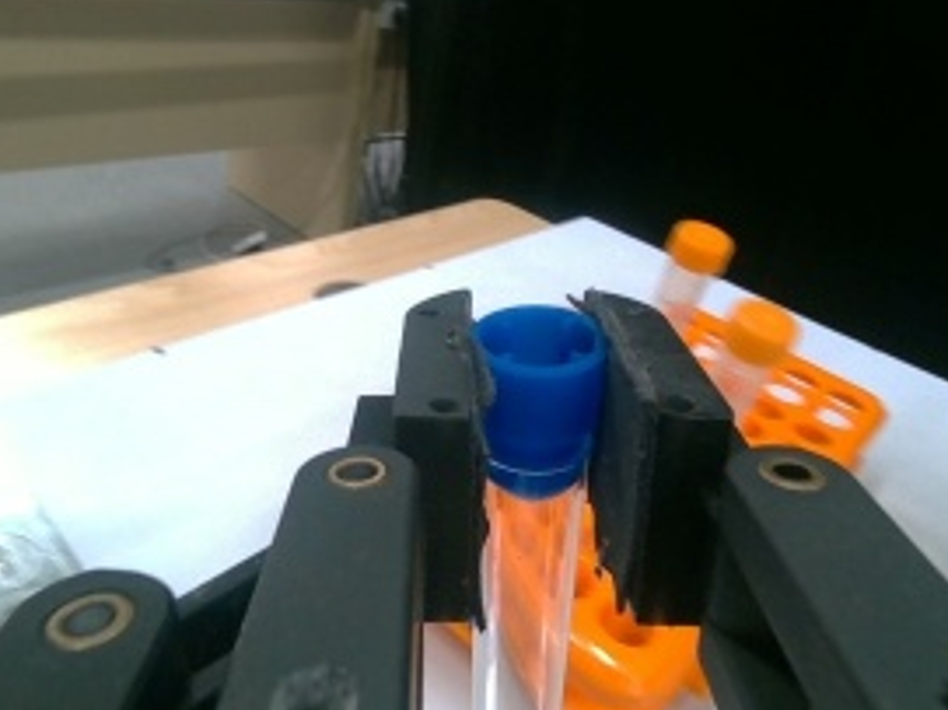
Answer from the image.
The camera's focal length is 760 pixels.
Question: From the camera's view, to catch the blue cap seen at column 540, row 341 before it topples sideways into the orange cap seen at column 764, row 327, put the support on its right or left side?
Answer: Right

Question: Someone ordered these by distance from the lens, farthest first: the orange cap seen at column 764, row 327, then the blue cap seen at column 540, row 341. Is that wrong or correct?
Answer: Correct

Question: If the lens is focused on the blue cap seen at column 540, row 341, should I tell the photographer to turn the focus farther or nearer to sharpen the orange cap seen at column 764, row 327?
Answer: Farther

